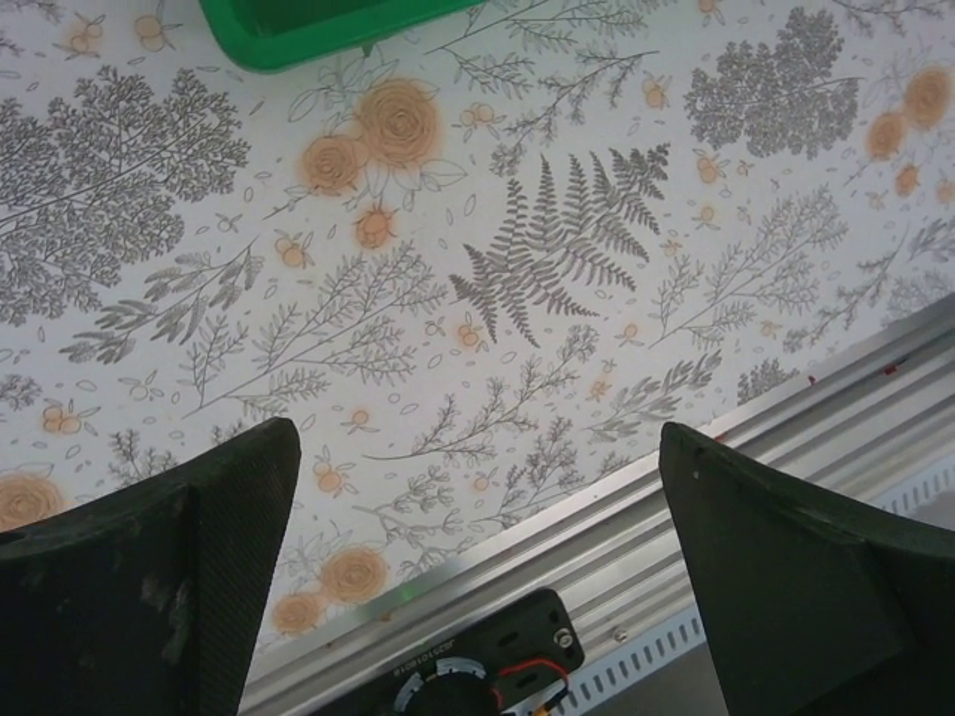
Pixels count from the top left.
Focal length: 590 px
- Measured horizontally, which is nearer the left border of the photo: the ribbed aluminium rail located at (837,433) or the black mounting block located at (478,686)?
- The black mounting block.
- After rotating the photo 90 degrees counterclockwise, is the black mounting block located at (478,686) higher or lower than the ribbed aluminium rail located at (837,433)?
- Lower.
